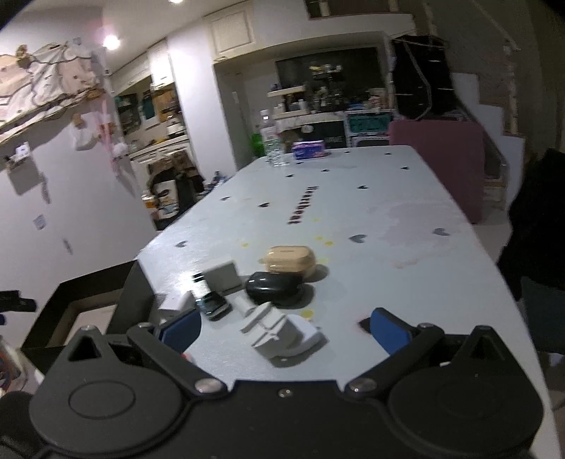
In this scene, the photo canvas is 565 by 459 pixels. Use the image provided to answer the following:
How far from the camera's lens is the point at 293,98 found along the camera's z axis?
1.954 meters

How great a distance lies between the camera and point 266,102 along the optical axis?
7.531 feet

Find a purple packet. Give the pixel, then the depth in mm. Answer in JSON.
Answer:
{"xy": [309, 148], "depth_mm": 957}

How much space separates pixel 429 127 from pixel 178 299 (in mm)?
1788

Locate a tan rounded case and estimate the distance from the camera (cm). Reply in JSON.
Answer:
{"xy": [289, 260], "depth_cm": 34.8}

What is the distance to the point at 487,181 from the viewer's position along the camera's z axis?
1.654m

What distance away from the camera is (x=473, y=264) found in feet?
1.019

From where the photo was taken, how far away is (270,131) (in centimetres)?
89.8

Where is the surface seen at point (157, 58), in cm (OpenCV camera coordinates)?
(-124.8, -177.4, 180.3)

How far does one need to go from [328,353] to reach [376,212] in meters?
0.333

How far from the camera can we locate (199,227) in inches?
23.43

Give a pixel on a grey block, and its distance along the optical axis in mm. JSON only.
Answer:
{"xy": [221, 276], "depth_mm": 357}

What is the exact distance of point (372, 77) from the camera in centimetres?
184.8

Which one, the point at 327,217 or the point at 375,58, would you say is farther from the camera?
the point at 375,58

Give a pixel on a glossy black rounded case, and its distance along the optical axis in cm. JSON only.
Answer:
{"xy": [273, 287], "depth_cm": 31.8}

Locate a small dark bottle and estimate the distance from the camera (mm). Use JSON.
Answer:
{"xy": [208, 298], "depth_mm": 341}

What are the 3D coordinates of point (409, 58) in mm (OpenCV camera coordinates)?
(838, -1304, 1347)

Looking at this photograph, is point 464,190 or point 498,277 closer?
point 498,277

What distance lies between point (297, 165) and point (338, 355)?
0.783 m

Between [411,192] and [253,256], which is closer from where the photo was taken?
[253,256]

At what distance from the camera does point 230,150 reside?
216.6 cm

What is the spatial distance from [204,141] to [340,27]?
1522mm
